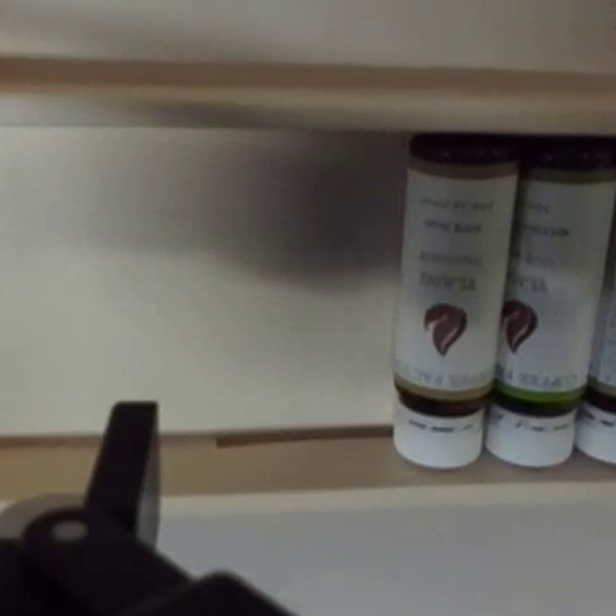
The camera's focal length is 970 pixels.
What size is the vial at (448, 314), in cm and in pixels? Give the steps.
Real size ≈ 8.1 cm
Edge pixels: (433, 468), (466, 136)
Size in pixels = √((466 - 433)² + (468 - 136)²) = 334 px
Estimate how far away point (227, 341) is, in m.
0.237
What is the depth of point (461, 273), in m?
0.217
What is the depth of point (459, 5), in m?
0.216
